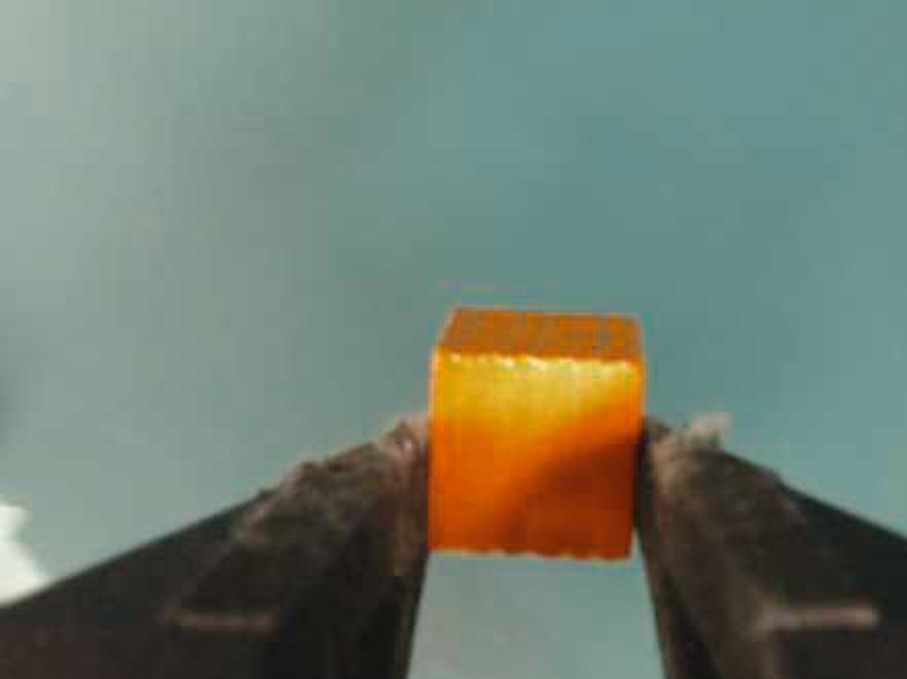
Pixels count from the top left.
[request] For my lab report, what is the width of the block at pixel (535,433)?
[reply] about 23 mm
